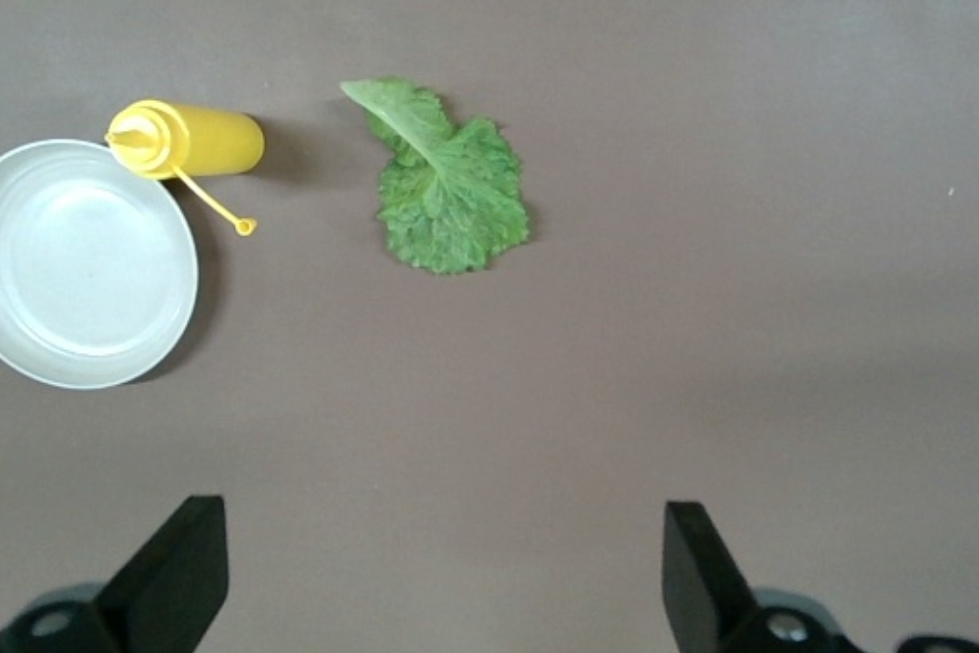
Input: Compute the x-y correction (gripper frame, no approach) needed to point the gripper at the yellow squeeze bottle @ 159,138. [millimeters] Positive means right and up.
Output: (-188, 91)
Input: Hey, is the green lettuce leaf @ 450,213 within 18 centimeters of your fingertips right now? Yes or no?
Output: no
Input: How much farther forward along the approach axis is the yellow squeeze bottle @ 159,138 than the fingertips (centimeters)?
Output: 28.8
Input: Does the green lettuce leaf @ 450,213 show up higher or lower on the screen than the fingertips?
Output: higher
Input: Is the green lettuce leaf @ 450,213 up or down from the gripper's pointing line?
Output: up
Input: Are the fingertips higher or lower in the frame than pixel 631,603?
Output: higher
